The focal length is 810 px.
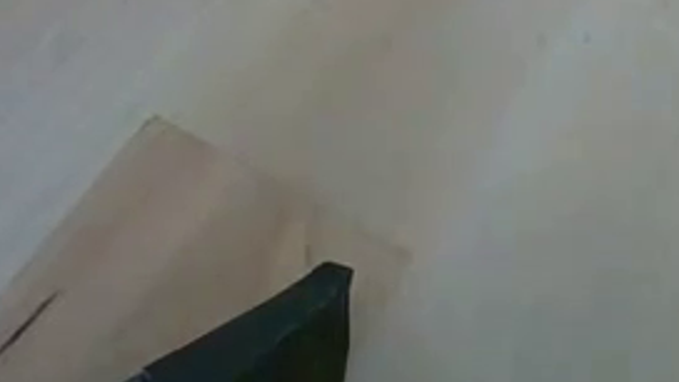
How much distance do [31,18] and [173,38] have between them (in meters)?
0.02

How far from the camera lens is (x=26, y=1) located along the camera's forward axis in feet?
0.39

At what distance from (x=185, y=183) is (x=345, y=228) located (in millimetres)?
21

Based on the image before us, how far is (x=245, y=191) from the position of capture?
0.11 meters

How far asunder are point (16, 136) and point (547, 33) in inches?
2.83

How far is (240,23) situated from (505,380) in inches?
2.37

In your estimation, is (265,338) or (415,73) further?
(415,73)

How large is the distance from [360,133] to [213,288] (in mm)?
27

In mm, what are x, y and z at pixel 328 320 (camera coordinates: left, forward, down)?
(1, 97, 15)

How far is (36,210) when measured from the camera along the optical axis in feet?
0.35

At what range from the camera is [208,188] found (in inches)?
4.25

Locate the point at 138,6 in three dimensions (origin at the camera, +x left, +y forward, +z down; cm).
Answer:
(2.6, 11.8, -2.5)

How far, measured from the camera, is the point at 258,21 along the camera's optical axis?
0.12m

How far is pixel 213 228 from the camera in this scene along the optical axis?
10.6 cm

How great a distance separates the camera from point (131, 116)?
11.2 centimetres

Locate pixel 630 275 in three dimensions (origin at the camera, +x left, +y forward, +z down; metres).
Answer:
(-0.039, 0.103, 0.011)

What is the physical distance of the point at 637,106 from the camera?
0.11 meters

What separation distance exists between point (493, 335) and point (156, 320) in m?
0.04

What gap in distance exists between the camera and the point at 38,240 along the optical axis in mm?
106
